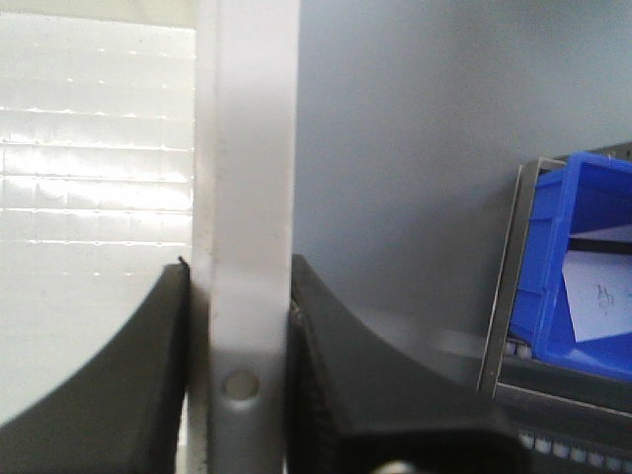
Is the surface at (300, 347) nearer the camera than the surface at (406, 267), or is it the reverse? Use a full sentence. Looking at the surface at (300, 347) and the surface at (406, 267), the camera sits closer to the surface at (300, 347).
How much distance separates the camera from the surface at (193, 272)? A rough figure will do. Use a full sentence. In this image, the depth of the surface at (193, 272) is roughly 101 millimetres.
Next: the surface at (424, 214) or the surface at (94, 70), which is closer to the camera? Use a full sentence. Looking at the surface at (424, 214) and the surface at (94, 70), what sits nearer the lens is the surface at (94, 70).
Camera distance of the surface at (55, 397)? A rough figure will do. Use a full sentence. Seen from the camera, the surface at (55, 397) lies at a depth of 63 millimetres.
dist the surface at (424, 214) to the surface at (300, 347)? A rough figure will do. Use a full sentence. Measured in 3D, the distance from the surface at (424, 214) to the surface at (300, 347) is 1078 millimetres.
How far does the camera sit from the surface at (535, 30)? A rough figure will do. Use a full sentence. Looking through the camera, the surface at (535, 30) is about 1151 millimetres away.
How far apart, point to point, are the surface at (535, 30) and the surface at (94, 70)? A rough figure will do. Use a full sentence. The surface at (94, 70) lies at a distance from the surface at (535, 30) of about 1136 millimetres.
